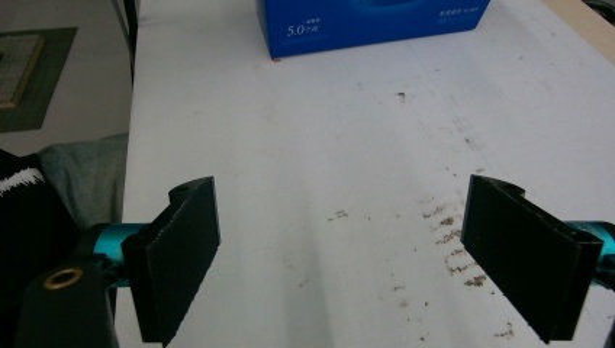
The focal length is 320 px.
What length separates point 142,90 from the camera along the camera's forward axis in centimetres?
31.2

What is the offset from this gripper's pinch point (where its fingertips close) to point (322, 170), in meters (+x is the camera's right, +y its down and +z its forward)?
(0.004, -0.009, 0.151)

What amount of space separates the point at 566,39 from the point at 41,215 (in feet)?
1.991

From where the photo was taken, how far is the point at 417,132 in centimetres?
28.6

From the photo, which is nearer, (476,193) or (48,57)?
(476,193)

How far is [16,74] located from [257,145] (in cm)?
162.1

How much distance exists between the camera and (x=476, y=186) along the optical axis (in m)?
0.095

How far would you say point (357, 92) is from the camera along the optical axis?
0.312 meters

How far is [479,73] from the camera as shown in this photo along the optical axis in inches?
12.98

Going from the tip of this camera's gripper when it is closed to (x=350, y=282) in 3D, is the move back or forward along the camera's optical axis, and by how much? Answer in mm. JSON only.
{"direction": "forward", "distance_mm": 103}

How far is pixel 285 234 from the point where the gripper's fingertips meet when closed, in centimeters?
12.9

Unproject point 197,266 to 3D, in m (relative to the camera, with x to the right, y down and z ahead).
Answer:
(-0.030, 0.025, 0.086)

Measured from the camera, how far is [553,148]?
0.278 metres

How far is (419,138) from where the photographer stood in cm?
28.2

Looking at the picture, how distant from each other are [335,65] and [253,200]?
0.175 meters

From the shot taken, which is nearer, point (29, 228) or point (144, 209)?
point (144, 209)

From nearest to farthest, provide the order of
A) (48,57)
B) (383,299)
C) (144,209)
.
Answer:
(383,299)
(144,209)
(48,57)

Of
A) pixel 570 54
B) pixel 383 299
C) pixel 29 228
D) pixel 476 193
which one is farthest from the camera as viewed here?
pixel 570 54

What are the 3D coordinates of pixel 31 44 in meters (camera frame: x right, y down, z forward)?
(-1.254, -0.588, 1.426)

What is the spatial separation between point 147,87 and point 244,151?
132mm

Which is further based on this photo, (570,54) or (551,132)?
(570,54)

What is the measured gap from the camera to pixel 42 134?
3.836 feet

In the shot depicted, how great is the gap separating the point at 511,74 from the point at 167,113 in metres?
0.351

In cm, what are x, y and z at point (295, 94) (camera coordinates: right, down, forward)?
(-1.2, -7.7, 31.0)

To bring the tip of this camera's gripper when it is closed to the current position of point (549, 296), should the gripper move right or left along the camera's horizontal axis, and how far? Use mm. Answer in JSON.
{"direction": "right", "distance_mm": 44}

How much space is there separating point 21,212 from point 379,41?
0.411 m

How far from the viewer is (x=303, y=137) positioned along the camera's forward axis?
0.282m
